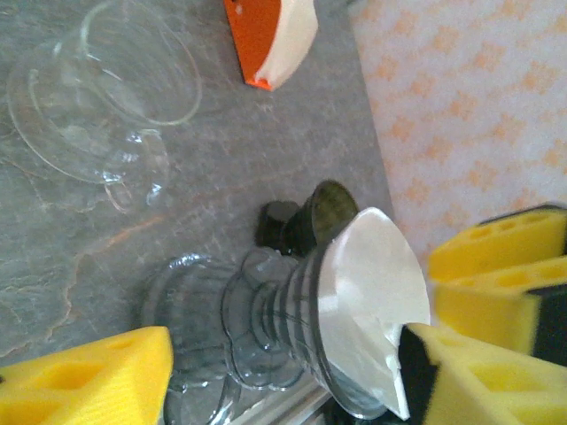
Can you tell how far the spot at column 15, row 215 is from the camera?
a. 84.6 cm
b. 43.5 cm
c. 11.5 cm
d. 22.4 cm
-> d
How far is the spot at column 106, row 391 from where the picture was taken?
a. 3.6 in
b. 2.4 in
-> b
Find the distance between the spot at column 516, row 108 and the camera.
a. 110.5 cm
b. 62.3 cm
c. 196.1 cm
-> b
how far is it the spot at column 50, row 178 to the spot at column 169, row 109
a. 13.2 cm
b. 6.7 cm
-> a
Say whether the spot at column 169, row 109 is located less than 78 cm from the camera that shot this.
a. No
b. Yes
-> b
